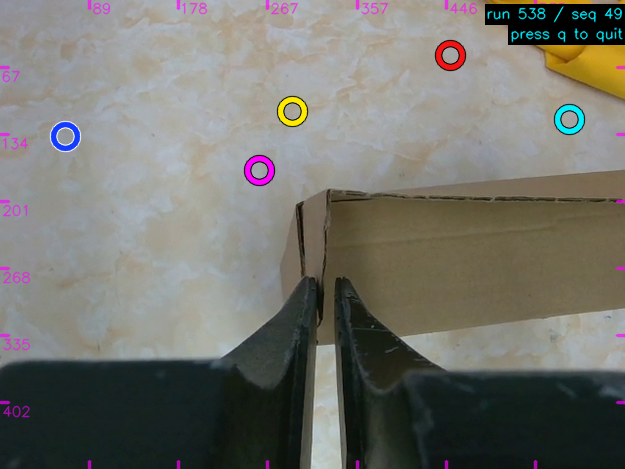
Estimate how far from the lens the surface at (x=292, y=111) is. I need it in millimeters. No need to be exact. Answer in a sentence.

In this image, the depth of the surface at (x=292, y=111) is roughly 400 millimeters.

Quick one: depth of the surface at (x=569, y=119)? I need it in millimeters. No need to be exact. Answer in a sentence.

In camera coordinates, the surface at (x=569, y=119) has a depth of 416 millimeters.

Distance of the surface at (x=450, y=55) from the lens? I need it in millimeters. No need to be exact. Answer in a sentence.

The distance between the camera and the surface at (x=450, y=55) comes out to 423 millimeters.

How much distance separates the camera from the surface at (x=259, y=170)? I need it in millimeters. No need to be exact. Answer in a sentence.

By my estimate, the surface at (x=259, y=170) is 387 millimeters from the camera.

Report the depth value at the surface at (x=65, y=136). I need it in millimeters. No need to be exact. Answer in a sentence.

The image puts the surface at (x=65, y=136) at a depth of 383 millimeters.

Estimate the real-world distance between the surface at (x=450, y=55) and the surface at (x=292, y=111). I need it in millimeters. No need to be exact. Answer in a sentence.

The direct distance between the surface at (x=450, y=55) and the surface at (x=292, y=111) works out to 173 millimeters.

